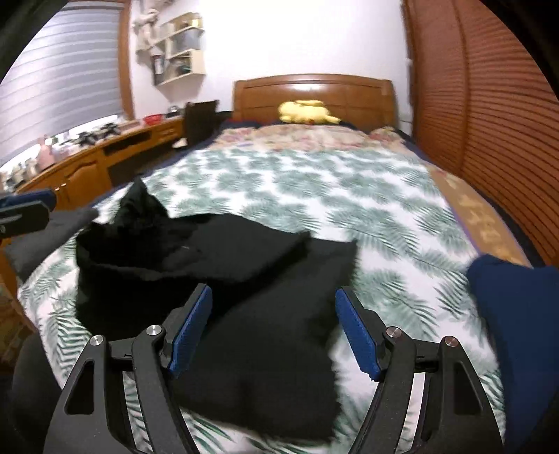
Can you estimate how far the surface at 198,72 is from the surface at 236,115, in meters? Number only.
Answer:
0.65
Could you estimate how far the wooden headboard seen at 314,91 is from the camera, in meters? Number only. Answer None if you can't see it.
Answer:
1.52
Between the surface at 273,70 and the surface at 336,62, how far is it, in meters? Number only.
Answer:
0.58
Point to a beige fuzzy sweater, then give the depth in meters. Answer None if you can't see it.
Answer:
None
